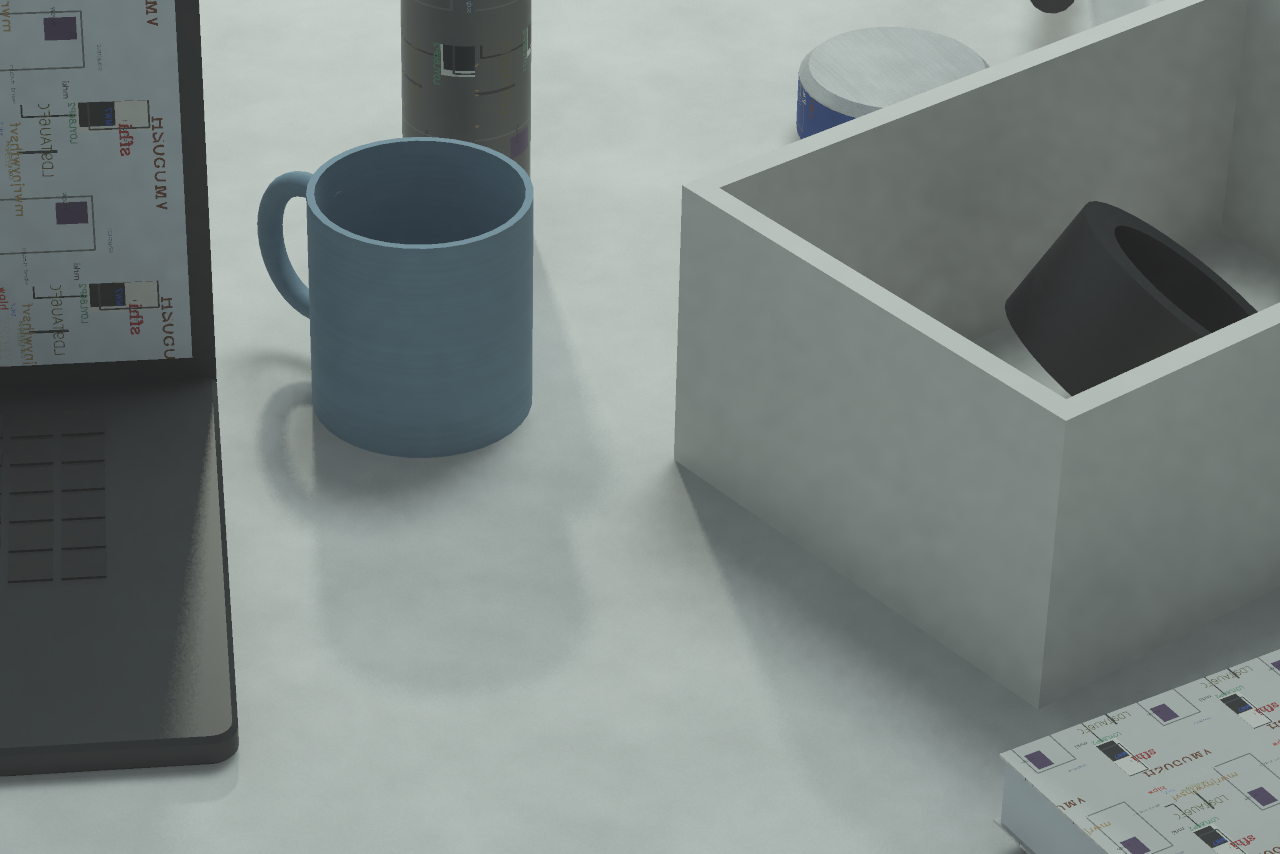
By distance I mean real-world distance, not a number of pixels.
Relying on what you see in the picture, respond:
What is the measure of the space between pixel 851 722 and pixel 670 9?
1.798 feet

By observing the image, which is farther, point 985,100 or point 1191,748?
point 985,100

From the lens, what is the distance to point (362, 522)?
1.445 m

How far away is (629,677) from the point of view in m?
1.367

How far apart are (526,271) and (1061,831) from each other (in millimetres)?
340

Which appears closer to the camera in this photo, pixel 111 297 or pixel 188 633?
pixel 188 633

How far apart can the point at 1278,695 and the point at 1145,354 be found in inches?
6.48

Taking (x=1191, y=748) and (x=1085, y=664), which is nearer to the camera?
(x=1191, y=748)

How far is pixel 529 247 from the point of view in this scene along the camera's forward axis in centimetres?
146.9

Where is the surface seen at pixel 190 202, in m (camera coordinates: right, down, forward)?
(-0.171, -0.085, 1.474)

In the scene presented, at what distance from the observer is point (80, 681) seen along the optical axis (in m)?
1.338

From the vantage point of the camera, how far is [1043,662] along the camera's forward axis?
1.345 meters

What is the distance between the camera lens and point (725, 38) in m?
1.781

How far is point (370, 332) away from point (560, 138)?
0.267 metres

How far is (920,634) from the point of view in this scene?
139.2 centimetres

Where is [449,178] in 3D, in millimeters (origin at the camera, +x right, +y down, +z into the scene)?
(-74, -97, 1509)

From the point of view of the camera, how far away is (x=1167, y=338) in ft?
4.625

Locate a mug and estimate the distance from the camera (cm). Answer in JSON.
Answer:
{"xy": [407, 308], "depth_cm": 144.6}
